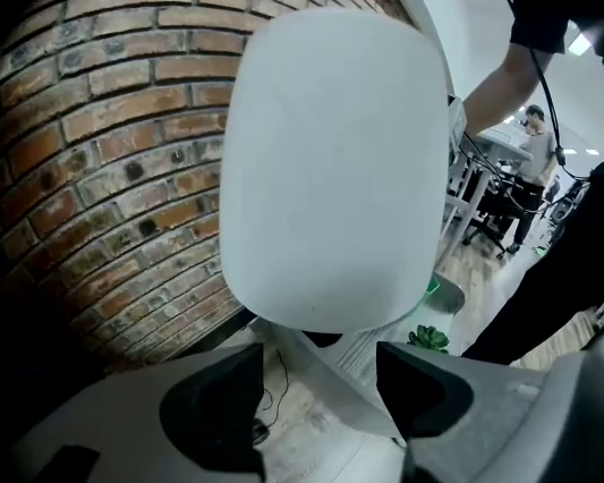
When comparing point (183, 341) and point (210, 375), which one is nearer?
point (210, 375)

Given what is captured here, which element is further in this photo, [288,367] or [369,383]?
[288,367]

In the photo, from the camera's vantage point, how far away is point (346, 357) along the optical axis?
0.25 meters

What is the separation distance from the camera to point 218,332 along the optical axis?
558 mm

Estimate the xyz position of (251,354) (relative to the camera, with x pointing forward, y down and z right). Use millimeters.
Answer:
(74, 54, -26)

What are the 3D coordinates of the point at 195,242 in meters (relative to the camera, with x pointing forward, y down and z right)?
(0.410, -0.002, -0.268)

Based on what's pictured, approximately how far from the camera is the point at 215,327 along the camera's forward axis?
1.803 feet

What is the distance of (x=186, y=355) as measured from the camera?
478 mm

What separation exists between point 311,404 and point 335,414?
3.34 inches

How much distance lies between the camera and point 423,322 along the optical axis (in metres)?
0.29

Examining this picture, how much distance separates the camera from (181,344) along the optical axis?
1.527 ft

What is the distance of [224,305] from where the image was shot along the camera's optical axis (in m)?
0.56

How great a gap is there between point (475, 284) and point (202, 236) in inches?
58.99

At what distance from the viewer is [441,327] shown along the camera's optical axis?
0.893 feet

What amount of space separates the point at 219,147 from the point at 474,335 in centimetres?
129.6

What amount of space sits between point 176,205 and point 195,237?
0.303 ft

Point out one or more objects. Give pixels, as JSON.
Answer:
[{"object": "shade", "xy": [335, 170]}]

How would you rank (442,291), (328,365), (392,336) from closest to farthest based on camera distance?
(328,365) → (392,336) → (442,291)
